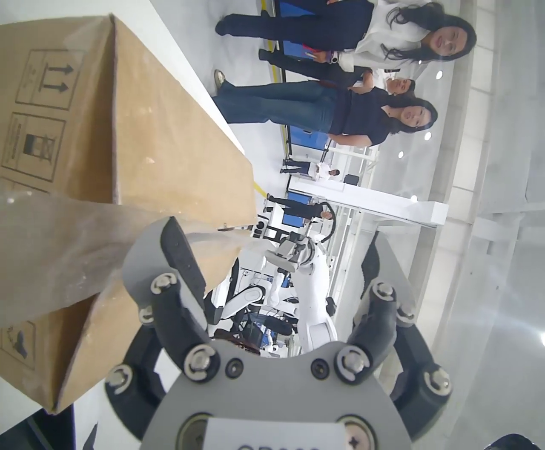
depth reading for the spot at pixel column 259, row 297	211cm
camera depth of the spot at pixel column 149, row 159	12cm
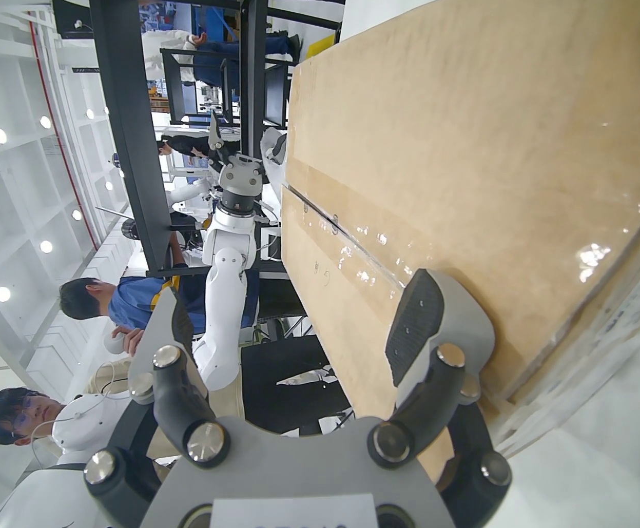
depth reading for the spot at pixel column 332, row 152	18cm
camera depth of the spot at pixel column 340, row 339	21cm
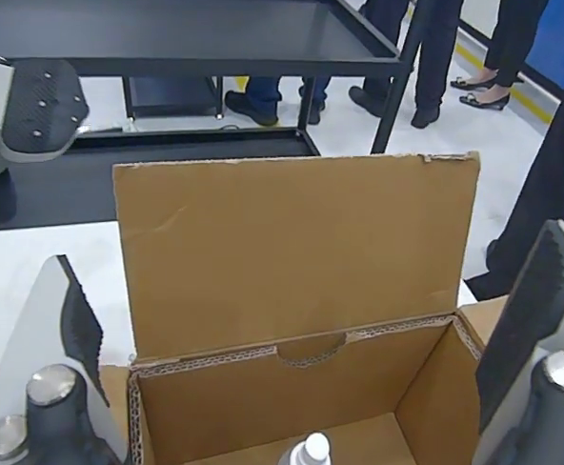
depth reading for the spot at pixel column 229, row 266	26cm
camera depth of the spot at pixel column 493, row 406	8cm
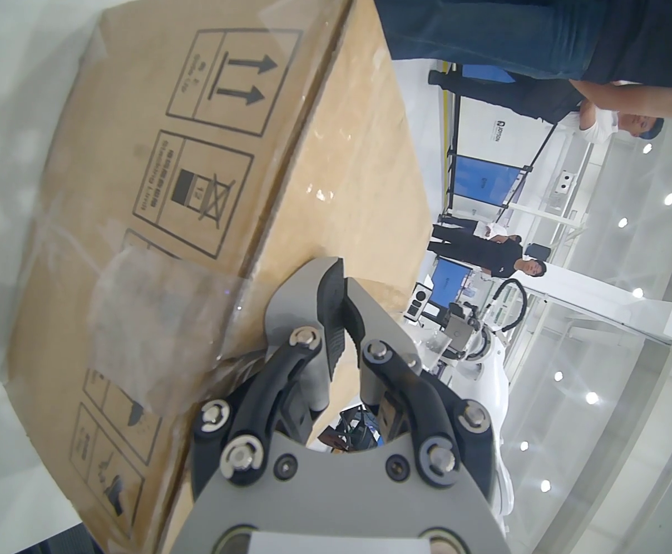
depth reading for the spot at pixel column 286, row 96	7cm
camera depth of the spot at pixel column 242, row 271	8cm
